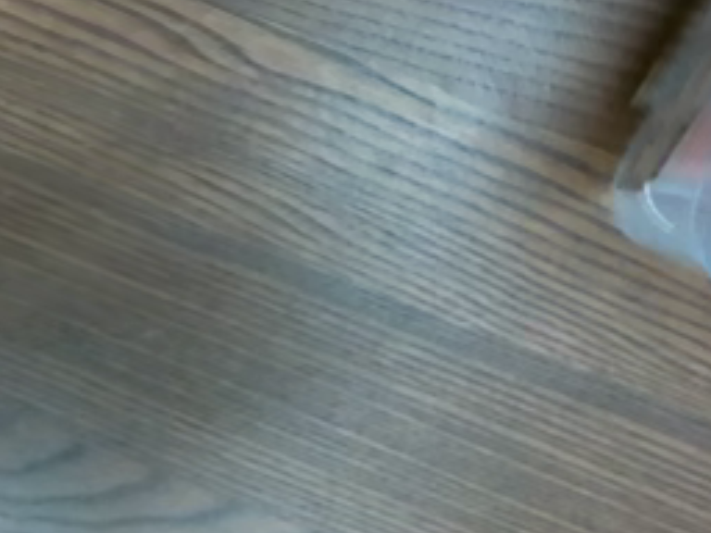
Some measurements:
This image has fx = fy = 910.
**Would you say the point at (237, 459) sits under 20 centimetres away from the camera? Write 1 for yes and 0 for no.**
0

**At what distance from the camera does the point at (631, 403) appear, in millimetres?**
345 millimetres or so.

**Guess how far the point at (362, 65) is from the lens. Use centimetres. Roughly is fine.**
About 31 centimetres from the camera.

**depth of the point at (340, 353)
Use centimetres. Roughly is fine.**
It's about 33 centimetres away.

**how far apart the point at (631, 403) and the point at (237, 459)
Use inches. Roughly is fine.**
approx 6 inches

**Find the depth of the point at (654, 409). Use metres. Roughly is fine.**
0.35 metres from the camera.

